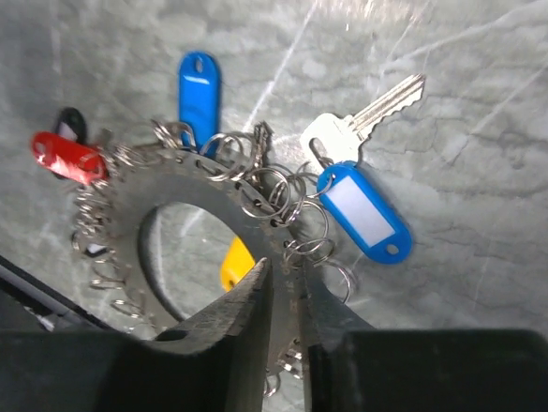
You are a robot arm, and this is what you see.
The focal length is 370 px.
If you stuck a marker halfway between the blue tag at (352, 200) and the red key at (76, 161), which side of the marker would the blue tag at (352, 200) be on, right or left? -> right
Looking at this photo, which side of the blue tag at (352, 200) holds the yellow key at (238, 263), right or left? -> left
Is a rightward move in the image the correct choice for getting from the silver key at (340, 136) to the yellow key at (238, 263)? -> no
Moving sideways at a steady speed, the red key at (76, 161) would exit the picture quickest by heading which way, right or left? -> left
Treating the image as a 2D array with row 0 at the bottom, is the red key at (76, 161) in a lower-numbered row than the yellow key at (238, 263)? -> no
